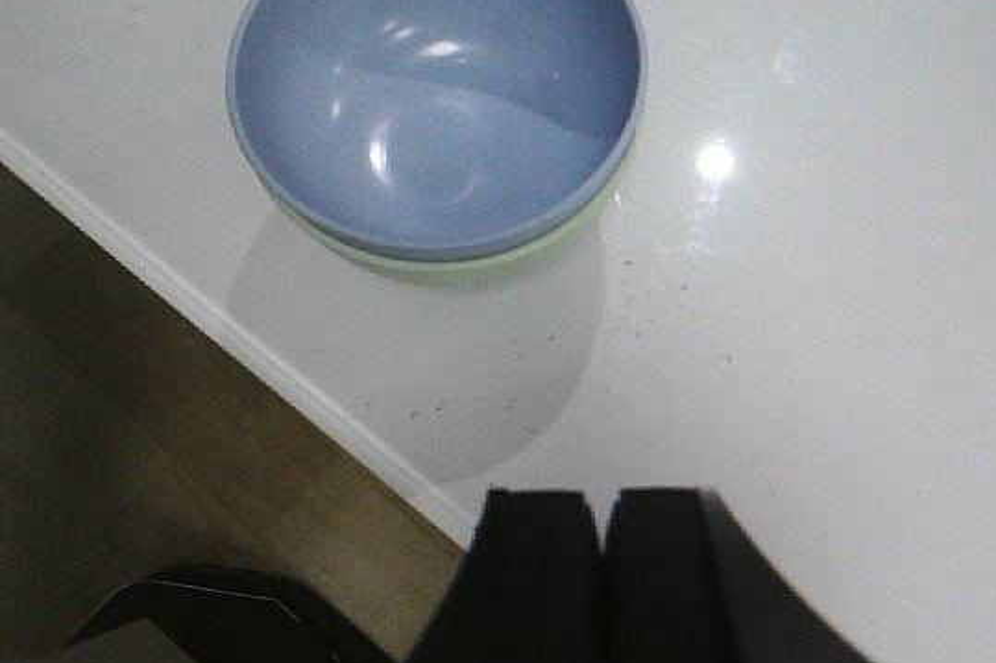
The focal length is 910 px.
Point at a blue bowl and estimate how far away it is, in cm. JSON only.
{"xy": [437, 71], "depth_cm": 35.5}
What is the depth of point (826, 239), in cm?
35.4
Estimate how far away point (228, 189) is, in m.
0.356
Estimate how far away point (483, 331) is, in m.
0.335
